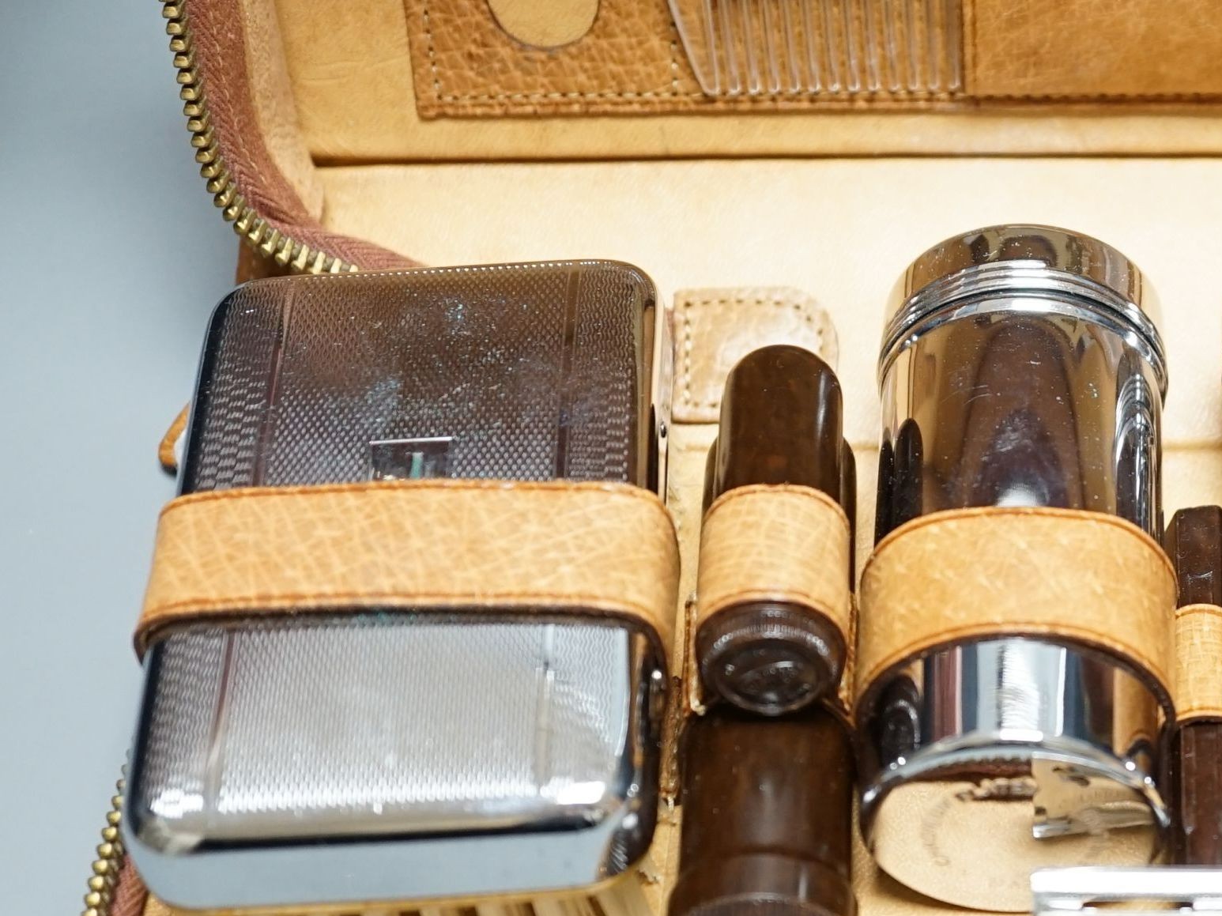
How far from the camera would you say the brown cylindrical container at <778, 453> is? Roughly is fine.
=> roughly 0.44 m
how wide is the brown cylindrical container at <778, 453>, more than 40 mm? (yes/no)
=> no
